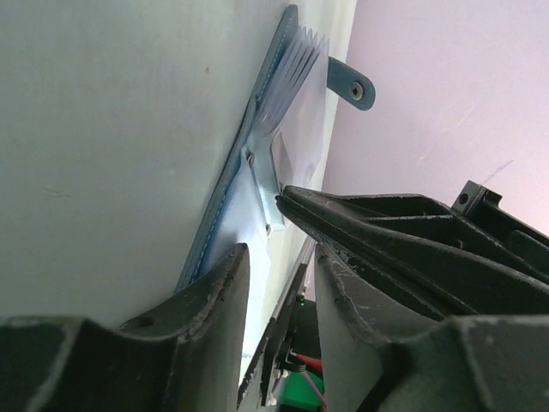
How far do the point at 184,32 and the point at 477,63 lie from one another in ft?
2.108

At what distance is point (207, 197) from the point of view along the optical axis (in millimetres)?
119

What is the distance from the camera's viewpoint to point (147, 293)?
0.094m

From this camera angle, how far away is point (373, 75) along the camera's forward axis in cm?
62.7

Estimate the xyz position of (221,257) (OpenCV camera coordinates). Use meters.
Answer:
(-0.019, 0.018, 0.133)

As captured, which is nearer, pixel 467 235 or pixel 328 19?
pixel 467 235

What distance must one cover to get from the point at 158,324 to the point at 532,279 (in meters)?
0.121

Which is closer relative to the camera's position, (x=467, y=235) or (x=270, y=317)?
(x=467, y=235)

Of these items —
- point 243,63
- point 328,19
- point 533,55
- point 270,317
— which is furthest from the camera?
point 533,55

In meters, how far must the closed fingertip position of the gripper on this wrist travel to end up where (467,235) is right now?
0.084

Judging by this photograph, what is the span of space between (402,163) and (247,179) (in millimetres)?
571

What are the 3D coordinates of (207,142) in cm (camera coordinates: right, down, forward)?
(-2.0, -1.9, 11.0)

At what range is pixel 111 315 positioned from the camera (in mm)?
79

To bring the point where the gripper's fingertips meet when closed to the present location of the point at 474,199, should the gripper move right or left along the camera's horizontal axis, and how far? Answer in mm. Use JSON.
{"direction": "right", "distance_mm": 98}

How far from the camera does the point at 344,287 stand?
3.69 inches

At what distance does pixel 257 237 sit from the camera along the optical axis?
0.185 m

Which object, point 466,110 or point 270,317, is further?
point 466,110

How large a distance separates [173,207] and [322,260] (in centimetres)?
5.1

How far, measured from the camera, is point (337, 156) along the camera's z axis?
0.680m

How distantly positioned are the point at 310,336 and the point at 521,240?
0.298 m

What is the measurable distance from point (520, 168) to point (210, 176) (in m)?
0.666

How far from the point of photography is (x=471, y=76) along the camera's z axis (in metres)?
0.594

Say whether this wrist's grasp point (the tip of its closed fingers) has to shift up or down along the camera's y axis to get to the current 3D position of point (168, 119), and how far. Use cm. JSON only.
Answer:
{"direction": "up", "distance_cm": 3.8}

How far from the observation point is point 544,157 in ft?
1.974

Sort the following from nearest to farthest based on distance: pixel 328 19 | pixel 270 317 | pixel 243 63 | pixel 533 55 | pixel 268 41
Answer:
pixel 243 63 → pixel 268 41 → pixel 328 19 → pixel 270 317 → pixel 533 55

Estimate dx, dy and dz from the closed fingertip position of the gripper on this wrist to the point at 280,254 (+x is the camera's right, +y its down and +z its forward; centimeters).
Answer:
(0.2, 2.2, 15.5)

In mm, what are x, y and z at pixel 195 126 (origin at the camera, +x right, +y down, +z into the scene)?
(-21, -21, 100)
